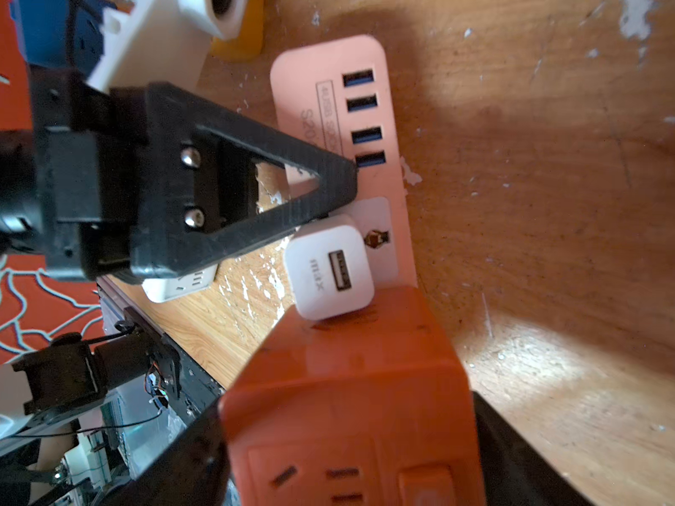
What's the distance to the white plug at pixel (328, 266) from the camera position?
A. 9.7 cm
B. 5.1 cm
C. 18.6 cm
A.
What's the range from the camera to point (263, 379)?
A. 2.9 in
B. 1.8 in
A.
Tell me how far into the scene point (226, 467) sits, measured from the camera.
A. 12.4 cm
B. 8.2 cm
B.
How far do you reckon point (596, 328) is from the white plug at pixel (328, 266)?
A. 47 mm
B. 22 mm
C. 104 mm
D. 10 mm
C.
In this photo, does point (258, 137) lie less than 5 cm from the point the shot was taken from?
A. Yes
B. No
B.
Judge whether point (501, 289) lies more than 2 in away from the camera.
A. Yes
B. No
A.
